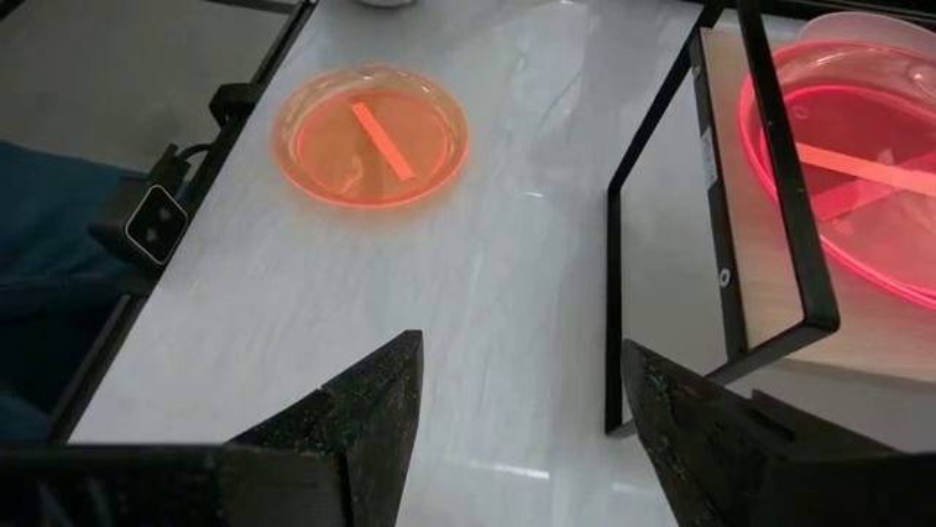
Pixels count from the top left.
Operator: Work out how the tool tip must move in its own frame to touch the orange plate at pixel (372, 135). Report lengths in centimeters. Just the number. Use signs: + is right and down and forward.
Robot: (-9.0, -2.0, +30.7)
